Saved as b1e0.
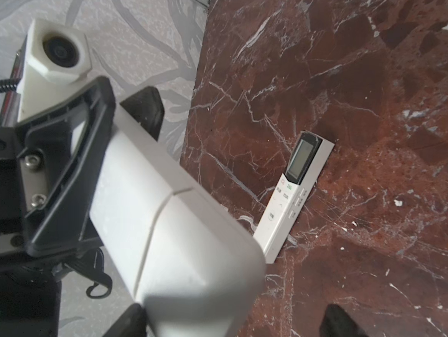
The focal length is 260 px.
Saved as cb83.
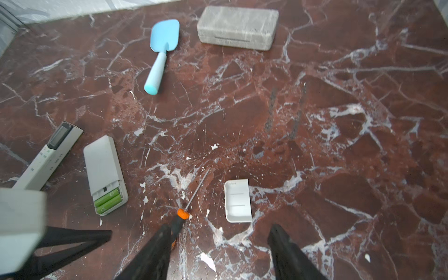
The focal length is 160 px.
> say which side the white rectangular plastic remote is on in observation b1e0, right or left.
right
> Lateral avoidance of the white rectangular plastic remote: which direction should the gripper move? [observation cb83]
right
